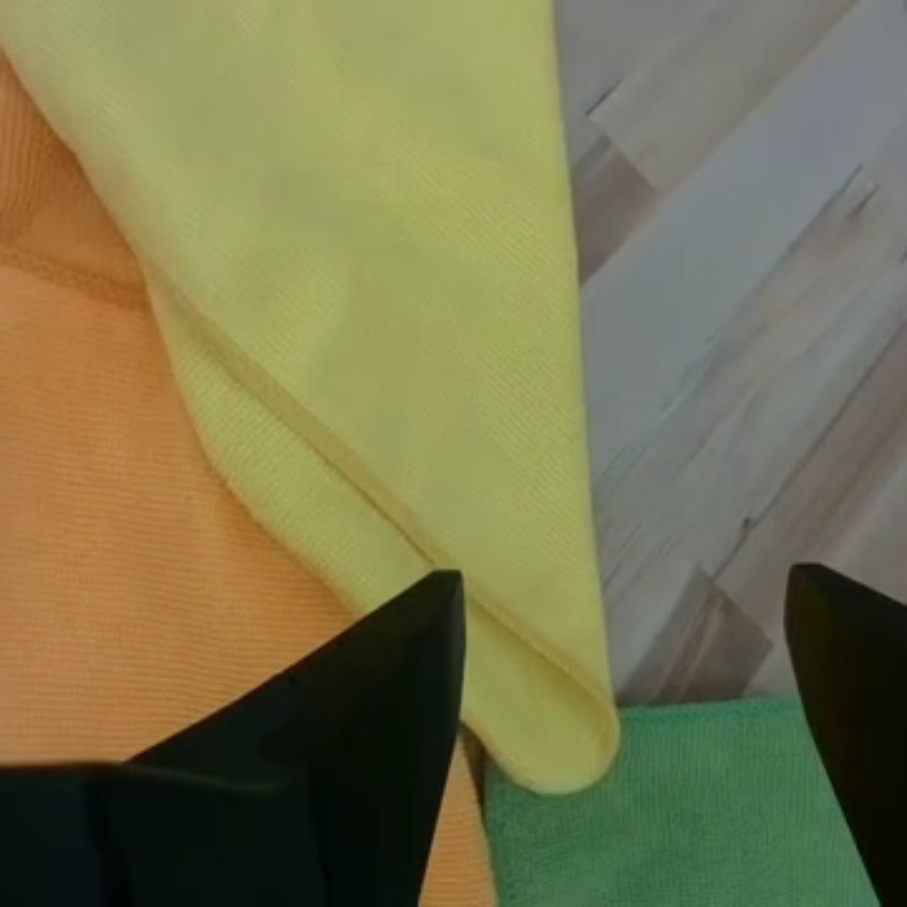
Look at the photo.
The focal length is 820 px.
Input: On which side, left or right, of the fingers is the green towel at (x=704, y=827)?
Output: Right
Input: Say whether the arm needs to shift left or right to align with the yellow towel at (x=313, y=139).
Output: Left
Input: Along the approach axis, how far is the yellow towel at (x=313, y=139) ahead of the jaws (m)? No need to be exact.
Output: Approximately 0.15 meters
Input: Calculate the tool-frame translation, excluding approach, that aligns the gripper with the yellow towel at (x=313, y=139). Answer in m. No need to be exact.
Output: 0.08 meters left, 0.06 meters up
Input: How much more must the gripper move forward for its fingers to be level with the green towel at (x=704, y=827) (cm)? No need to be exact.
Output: Approximately 10 centimeters
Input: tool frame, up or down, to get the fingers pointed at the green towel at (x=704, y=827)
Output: Down
